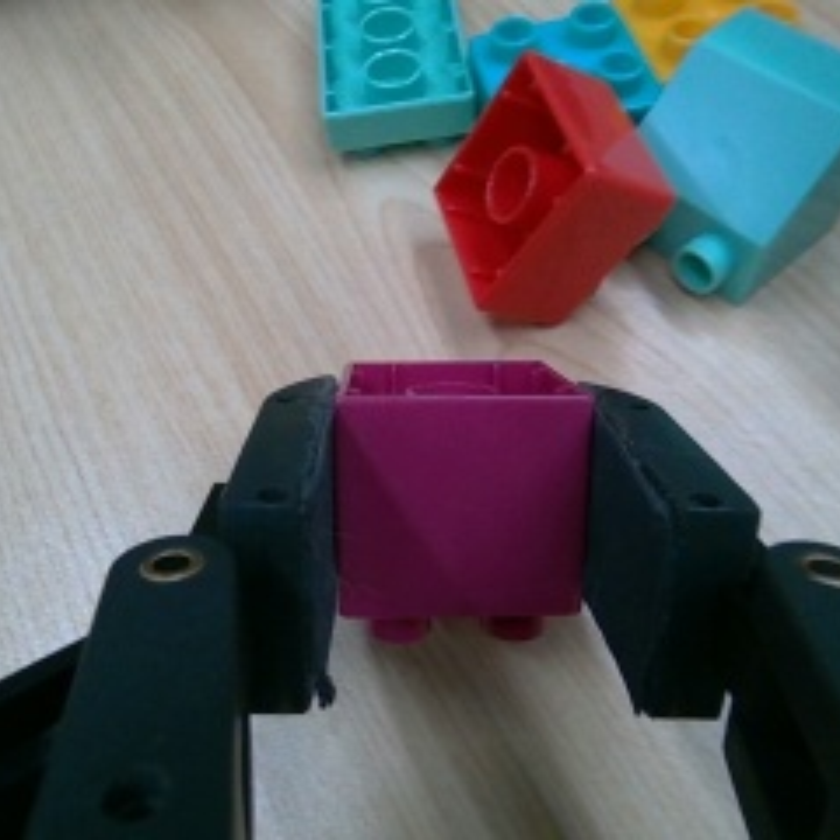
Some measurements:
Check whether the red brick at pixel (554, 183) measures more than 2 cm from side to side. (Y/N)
Y
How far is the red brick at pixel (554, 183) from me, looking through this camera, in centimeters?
12.3 cm
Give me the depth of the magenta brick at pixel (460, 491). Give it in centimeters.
9.0 cm
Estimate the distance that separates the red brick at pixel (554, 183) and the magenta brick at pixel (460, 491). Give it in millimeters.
60 mm
